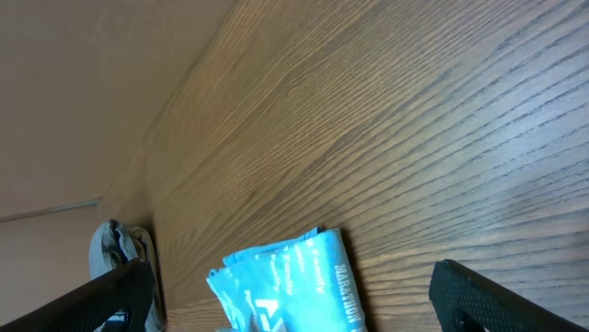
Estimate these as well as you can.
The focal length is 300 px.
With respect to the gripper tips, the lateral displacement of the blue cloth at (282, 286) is 11 mm left.
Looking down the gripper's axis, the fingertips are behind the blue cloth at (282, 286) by 164 mm.
